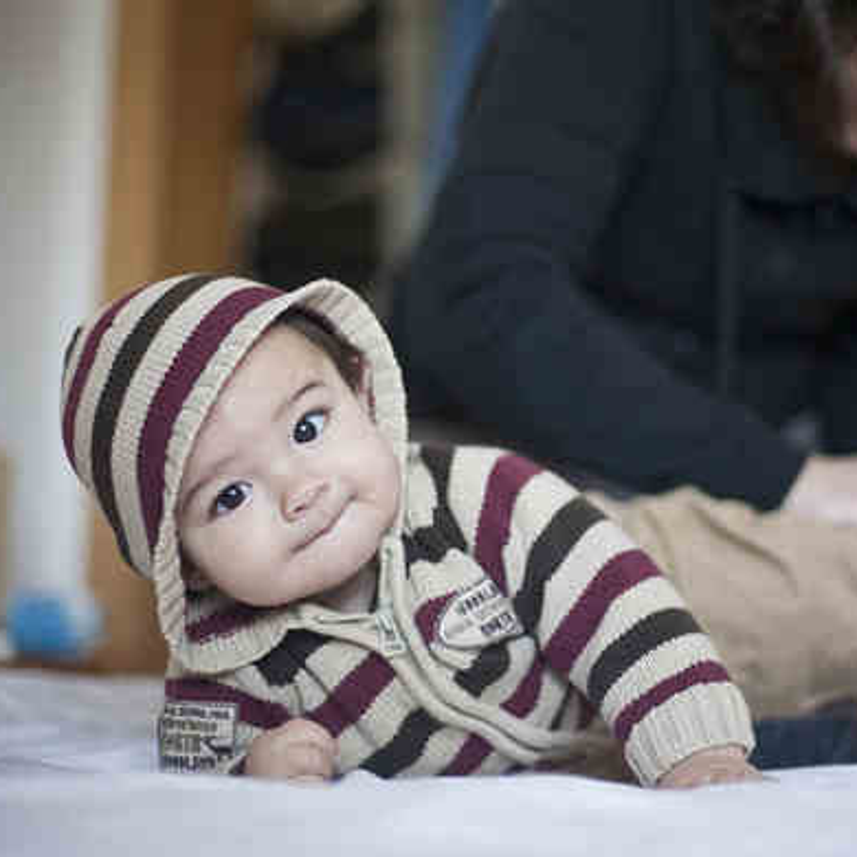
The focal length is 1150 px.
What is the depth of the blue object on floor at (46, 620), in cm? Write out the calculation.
Edges: (5, 625), (98, 625)
Real span ≈ 12.4 cm
Span in the image = 98 − 5 = 93 px
Depth = focal length × real span / span in the image = 1150 × 12.4 / 93 = 153.3 cm
